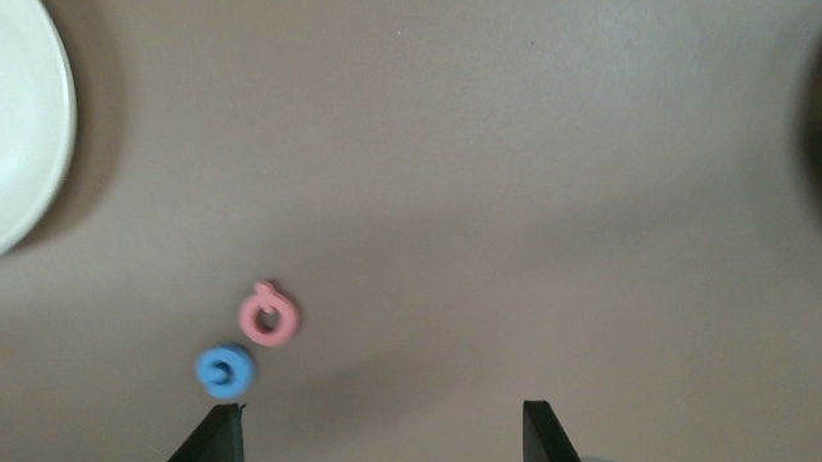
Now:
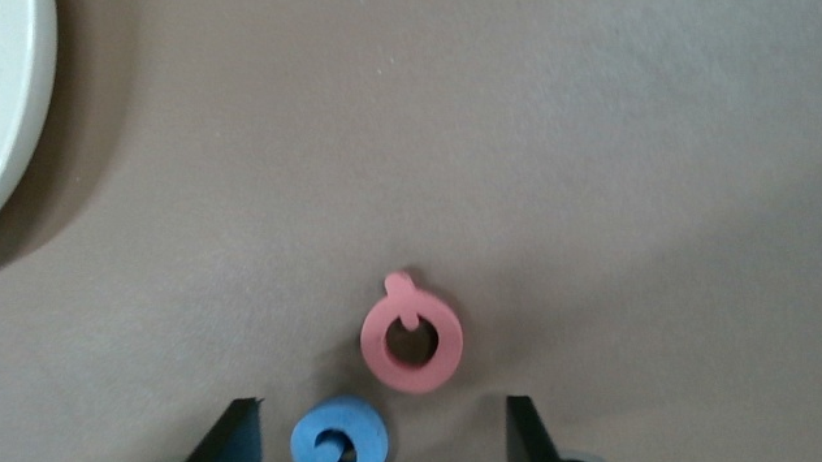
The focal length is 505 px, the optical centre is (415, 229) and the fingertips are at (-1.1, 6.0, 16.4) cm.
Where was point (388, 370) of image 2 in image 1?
[253, 333]
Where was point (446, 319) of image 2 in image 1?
[290, 309]
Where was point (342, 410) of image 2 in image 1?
[226, 352]
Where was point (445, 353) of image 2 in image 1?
[285, 327]
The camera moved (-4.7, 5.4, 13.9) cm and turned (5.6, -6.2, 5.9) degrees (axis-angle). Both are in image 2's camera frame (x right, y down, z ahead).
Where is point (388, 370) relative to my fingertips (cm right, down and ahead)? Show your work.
Match in image 1: (253, 333)
Lens distortion: small
Corrected for the turn = (253, 333) rotated by (-5.6, 6.2, -5.9) degrees = (322, 396)
Shift in x = 322 - 388 = -66 px
Pixels from centre = 322 - 415 = -93 px
Depth = (focal length * move right - pixels from centre * move ahead) / shift = (505 * (-4.7) - (-93) * 13.9) / (-66) = (-2373.5 - (-1292.7)) / (-66) = -1080.8 / (-66) = 16.4 cm
Right of the camera = (x - centre x) * depth / focal length = (388 - 415) * 16.4 / 505 = -0.9 cm
Down from the camera = (y - centre y) * depth / focal length = (370 - 229) * 16.4 / 505 = 4.6 cm
Offset = (right, down, depth) - fingertips = (-0.9, 4.6, 16.4) - (-1.1, 6.0, 16.4) = (0.2, -1.4, 0.0) cm
Would the fingertips close on that exact spot? maybe
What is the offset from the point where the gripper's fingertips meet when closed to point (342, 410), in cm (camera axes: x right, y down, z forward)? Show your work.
Match in image 1: (226, 352)
Lens distortion: small
Corrected for the turn = (226, 352) rotated by (-5.6, 6.2, -5.9) degrees = (297, 417)
Shift in x = 297 - 342 = -45 px
Pixels from centre = 297 - 415 = -118 px
Depth = (focal length * move right - pixels from centre * move ahead) / shift = (505 * (-4.7) - (-118) * 13.9) / (-45) = (-2373.5 - (-1640.2)) / (-45) = -733.3 / (-45) = 16.3 cm
Right of the camera = (x - centre x) * depth / focal length = (342 - 415) * 16.3 / 505 = -2.4 cm
Down from the camera = (y - centre y) * depth / focal length = (410 - 229) * 16.3 / 505 = 5.8 cm
Offset = (right, down, depth) - fingertips = (-2.4, 5.8, 16.3) - (-1.1, 6.0, 16.4) = (-1.3, -0.2, -0.1) cm
Would the fingertips close on that exact spot? yes
